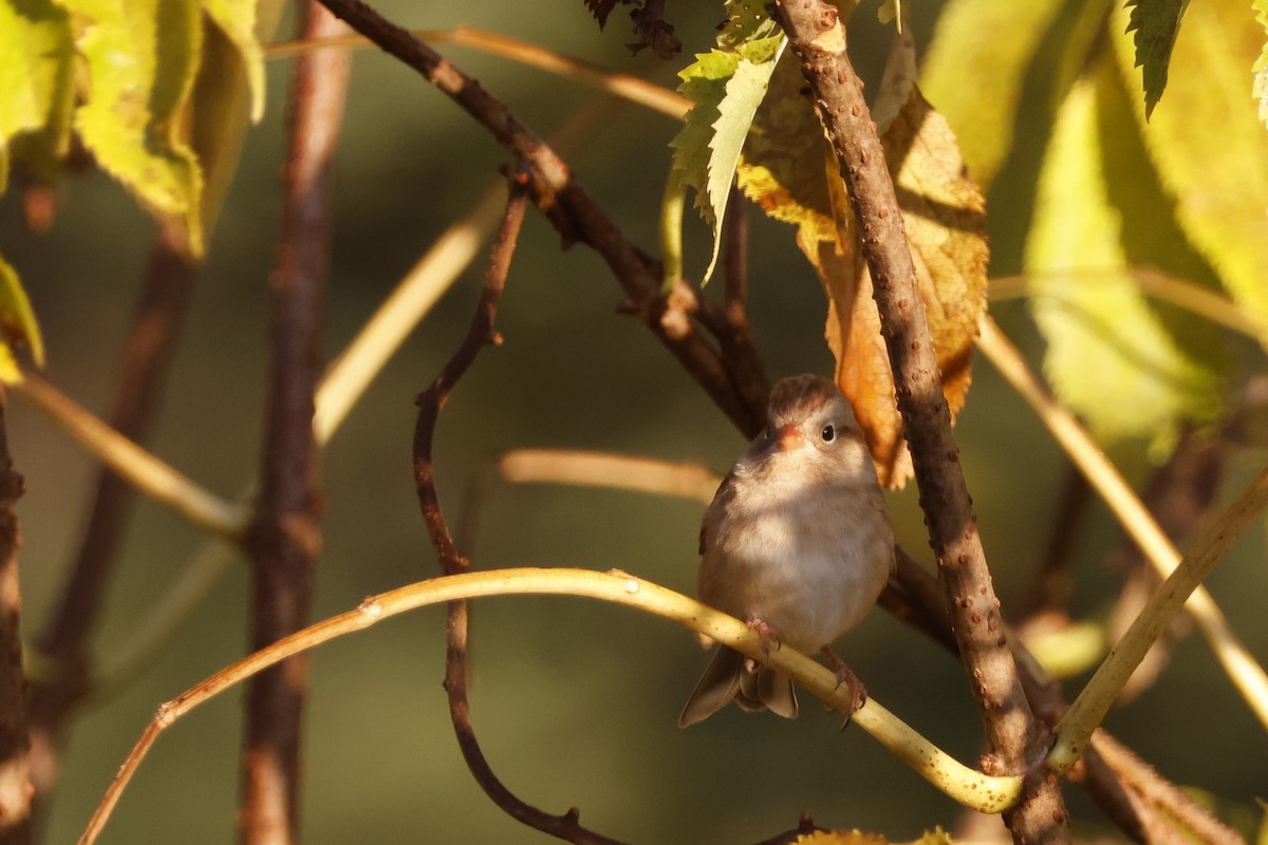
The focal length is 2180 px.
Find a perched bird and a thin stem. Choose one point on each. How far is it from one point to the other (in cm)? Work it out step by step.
Perched bird: at (793, 545), depth ~ 78.2 cm
Thin stem: at (115, 493), depth ~ 85.1 cm
Difference across the image ~ 26.0 cm
Depth difference = 85.1 - 78.2 = 6.9 cm
Straight-line distance = sqrt(difference across the image**2 + depth difference**2) = sqrt(26.0**2 + 6.9**2) = 26.9 cm
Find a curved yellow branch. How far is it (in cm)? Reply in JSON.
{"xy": [522, 57], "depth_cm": 62.2}
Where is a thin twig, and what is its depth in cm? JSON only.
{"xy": [331, 406], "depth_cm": 71.7}
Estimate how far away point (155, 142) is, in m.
0.549
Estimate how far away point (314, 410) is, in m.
0.696
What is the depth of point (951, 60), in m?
0.589
